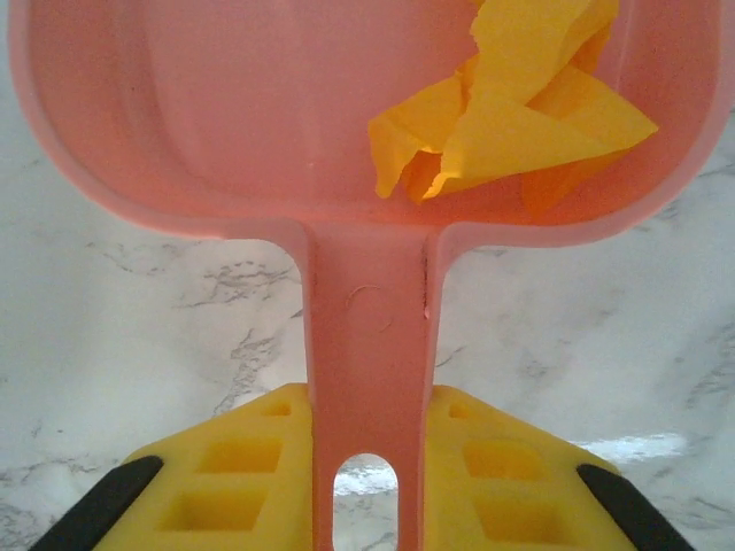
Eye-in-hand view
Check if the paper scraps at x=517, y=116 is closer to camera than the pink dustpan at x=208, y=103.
yes
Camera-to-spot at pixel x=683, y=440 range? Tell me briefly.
6.3 inches from the camera.
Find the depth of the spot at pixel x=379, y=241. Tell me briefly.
3.3 inches, roughly.
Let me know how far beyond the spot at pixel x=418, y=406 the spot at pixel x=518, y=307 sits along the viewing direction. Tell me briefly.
It's 2.9 inches farther away.
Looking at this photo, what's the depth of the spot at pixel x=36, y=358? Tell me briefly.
The camera is 6.8 inches from the spot at pixel x=36, y=358.
